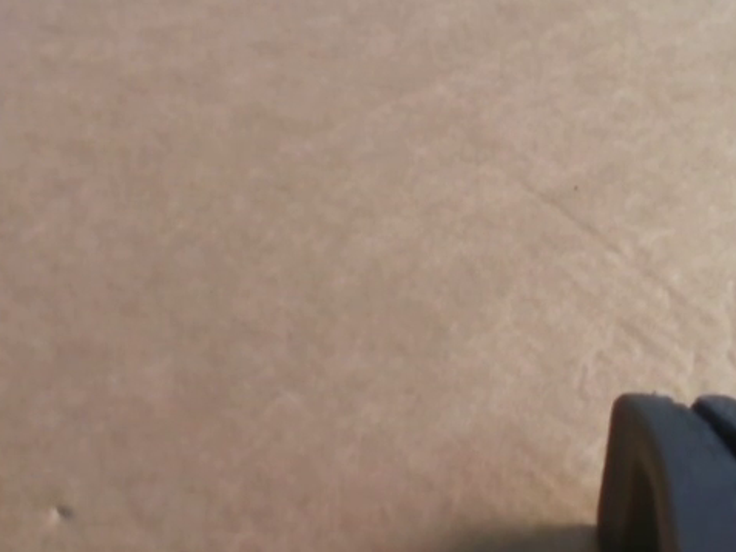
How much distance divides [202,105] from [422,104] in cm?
4.1

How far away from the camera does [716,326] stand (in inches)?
5.82

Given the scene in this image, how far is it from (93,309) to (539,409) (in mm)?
66

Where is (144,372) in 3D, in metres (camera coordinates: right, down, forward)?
(-0.032, 0.014, 0.131)

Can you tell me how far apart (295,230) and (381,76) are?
0.149 feet

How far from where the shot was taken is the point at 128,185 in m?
0.156

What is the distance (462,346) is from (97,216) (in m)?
0.062

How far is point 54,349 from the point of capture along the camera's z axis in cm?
13.2

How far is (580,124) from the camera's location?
0.583 ft

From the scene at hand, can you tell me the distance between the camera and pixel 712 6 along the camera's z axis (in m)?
0.209

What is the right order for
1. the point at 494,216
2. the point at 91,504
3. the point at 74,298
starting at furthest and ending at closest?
the point at 494,216 > the point at 74,298 > the point at 91,504

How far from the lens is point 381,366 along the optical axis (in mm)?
136

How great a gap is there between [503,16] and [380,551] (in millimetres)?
124

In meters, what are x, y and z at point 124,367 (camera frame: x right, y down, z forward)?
(-0.034, 0.013, 0.131)

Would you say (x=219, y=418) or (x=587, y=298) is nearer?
(x=219, y=418)

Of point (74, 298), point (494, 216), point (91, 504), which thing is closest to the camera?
point (91, 504)

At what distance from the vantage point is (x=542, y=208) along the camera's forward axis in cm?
16.1

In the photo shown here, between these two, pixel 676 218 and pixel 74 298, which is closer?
pixel 74 298

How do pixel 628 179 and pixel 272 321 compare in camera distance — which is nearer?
pixel 272 321

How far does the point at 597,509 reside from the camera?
4.77 inches

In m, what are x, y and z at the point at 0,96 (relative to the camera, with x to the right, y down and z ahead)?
(-0.067, -0.033, 0.168)

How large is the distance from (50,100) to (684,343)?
0.379 feet

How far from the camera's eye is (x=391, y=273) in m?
0.148
